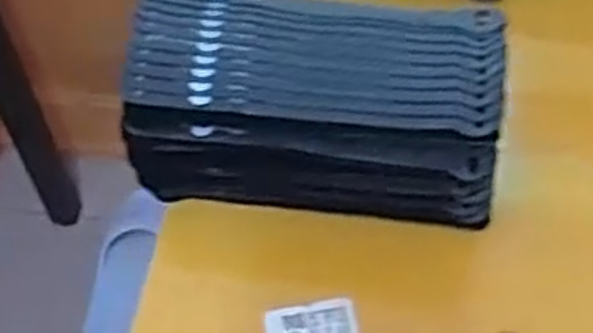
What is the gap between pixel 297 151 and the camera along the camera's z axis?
0.497m

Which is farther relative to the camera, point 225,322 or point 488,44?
point 225,322

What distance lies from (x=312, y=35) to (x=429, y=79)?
69 millimetres

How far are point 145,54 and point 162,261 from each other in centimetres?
12.7

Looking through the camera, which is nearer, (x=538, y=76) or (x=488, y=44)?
(x=488, y=44)

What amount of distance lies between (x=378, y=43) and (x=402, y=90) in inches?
1.26

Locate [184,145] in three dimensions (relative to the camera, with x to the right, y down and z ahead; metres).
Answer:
(-0.061, -0.012, 0.499)

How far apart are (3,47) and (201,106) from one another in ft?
1.613

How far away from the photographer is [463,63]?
470mm

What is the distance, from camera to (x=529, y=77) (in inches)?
23.15

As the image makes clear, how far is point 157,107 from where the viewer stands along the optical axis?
19.14 inches

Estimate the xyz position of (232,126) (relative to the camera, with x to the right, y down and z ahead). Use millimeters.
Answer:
(-34, -22, 491)

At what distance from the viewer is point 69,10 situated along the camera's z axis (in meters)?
0.982

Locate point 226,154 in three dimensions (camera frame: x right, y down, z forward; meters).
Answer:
(-0.038, -0.007, 0.504)

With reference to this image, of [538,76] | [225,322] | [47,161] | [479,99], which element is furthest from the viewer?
[47,161]

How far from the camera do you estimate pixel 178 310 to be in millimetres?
524

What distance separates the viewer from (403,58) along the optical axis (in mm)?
479

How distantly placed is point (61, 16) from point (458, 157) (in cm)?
64.8

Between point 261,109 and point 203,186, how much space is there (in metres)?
0.064

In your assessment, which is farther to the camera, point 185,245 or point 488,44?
point 185,245

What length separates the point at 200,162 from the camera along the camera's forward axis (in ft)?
1.661

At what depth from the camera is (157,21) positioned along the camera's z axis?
49.4 centimetres

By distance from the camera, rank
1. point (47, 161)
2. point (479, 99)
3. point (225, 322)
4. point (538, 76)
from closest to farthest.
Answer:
point (479, 99)
point (225, 322)
point (538, 76)
point (47, 161)
